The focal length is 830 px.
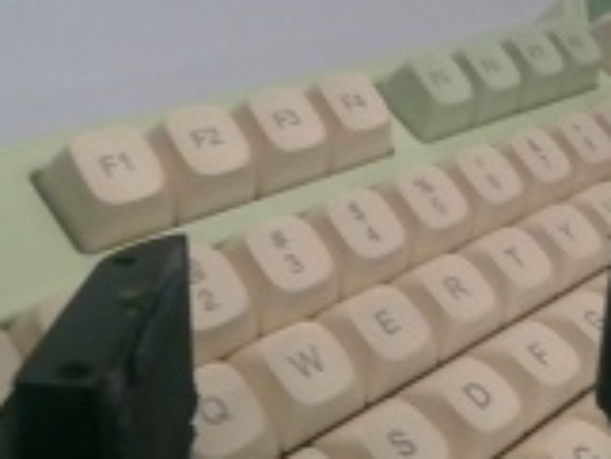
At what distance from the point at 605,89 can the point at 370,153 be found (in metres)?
0.10

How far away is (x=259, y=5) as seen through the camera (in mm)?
270

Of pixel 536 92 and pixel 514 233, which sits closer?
pixel 514 233

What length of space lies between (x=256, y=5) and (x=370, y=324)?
0.16m

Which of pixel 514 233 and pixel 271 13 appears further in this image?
pixel 271 13

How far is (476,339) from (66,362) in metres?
0.10

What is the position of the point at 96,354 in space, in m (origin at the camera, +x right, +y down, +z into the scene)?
(-0.019, 0.011, 0.073)

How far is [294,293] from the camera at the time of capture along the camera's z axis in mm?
139

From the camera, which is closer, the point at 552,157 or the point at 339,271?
the point at 339,271

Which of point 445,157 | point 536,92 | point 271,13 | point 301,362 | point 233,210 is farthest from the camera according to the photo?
point 271,13

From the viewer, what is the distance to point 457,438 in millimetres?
132

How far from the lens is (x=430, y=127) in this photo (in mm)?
188

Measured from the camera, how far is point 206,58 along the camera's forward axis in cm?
24.0

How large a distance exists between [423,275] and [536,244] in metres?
0.03

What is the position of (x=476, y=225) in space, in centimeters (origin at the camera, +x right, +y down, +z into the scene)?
(3.6, -0.1, 17.2)

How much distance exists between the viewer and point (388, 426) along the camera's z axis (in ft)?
0.42

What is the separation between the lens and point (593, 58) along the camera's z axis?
22.6 cm

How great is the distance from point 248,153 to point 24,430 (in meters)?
0.09

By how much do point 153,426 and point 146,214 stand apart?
2.58 inches

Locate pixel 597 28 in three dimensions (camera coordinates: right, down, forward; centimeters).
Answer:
(8.5, -5.8, 24.3)

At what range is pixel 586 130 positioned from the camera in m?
0.20

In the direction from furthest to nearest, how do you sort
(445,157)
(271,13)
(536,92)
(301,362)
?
1. (271,13)
2. (536,92)
3. (445,157)
4. (301,362)

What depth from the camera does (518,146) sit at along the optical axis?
0.19 meters
